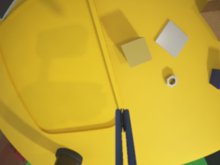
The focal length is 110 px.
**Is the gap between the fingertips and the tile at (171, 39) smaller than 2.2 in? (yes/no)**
no

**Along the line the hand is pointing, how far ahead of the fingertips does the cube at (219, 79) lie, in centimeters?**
Approximately 5.6 cm.

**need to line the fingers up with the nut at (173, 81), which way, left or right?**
Right, as far as I can tell.

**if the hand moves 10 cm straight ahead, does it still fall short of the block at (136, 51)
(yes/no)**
no

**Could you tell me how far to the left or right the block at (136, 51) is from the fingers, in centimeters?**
Maybe 2.1 cm to the right.

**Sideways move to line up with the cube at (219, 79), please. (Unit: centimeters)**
19.0 cm to the right, more or less.

